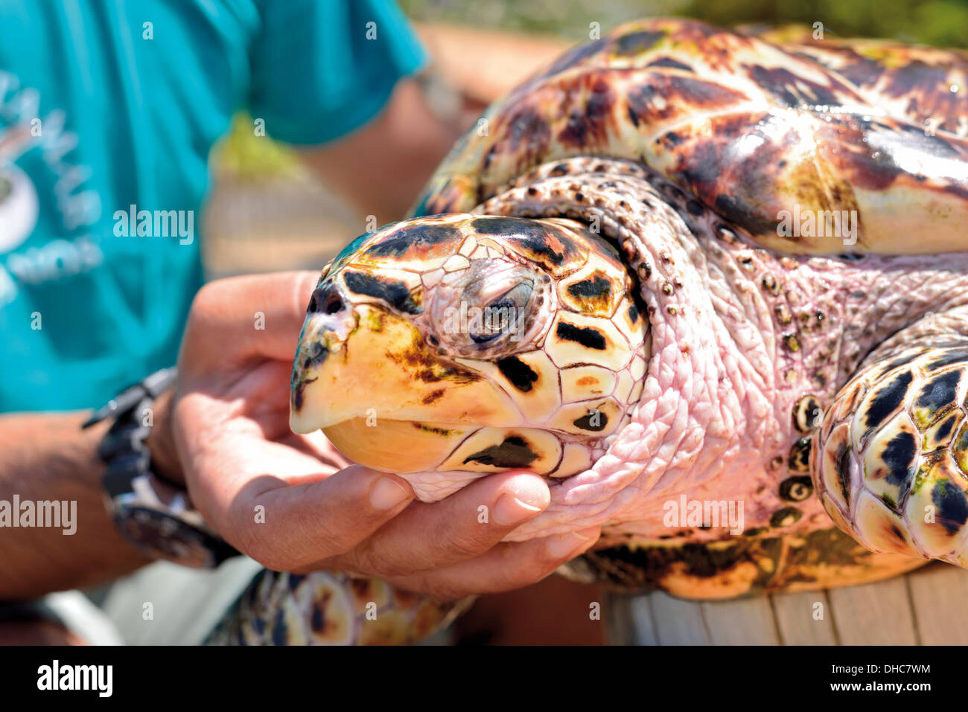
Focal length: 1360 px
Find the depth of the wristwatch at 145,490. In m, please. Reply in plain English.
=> Maybe 0.492 m.
